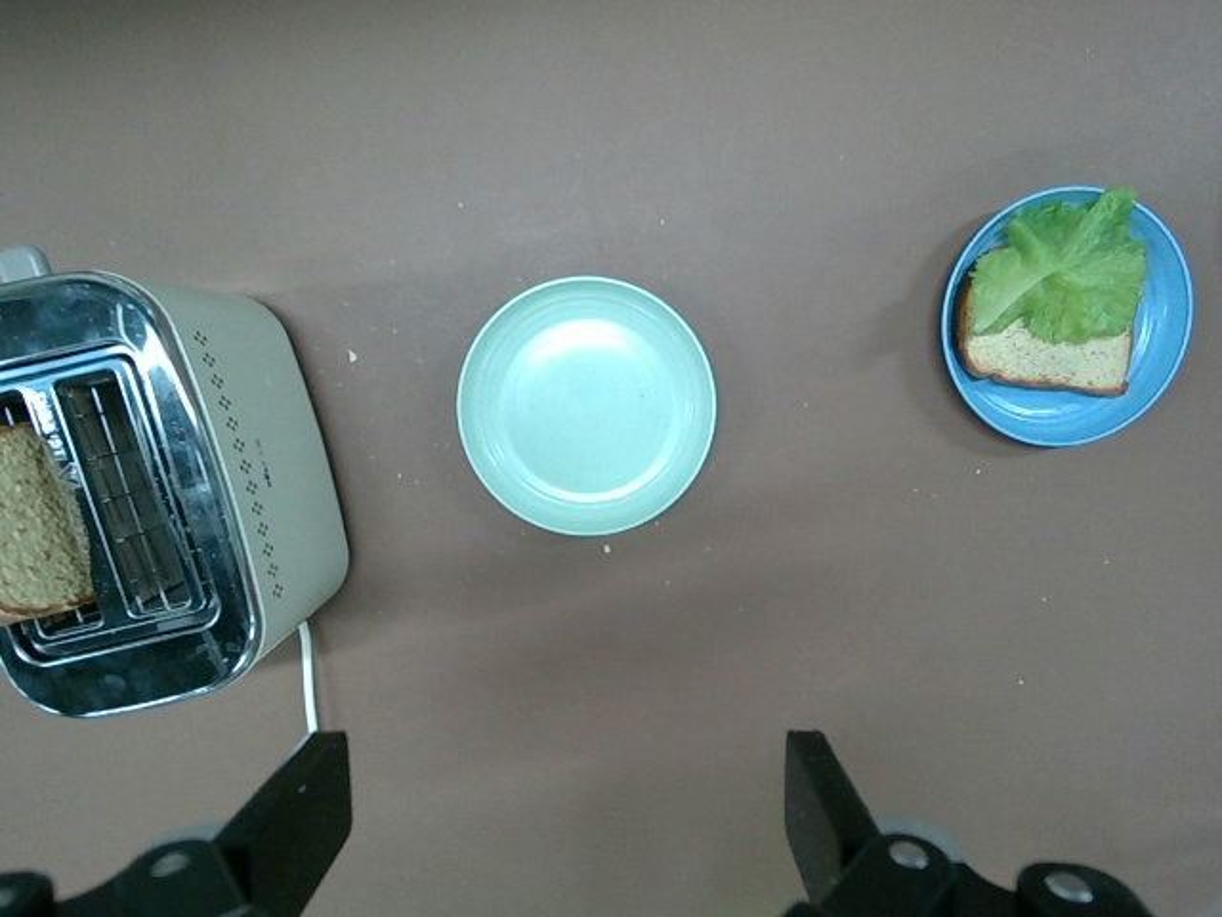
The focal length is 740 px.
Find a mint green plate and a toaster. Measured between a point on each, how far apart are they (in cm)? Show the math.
Mint green plate: at (587, 396), depth ≈ 58.2 cm
Toaster: at (163, 392), depth ≈ 40.4 cm
Difference in the image plane ≈ 22.7 cm
Depth difference = 58.2 − 40.4 = 17.8 cm
Straight-line distance = √(difference in the image plane² + depth difference²) = √(22.7² + 17.8²) = 28.8 cm
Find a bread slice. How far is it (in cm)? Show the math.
Position in the image: (44, 543)
Opposite edges: (47, 449), (47, 614)
Span in pixels = 614 − 449 = 165 px
Physical span ≈ 9.1 cm
Distance = focal length × physical span / span in pixels = 740 × 9.1 / 165 = 40.8 cm
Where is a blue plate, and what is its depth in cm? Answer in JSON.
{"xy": [1033, 415], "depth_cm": 58.9}
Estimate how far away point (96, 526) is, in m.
0.415
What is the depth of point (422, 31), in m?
0.547
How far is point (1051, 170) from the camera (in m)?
0.573
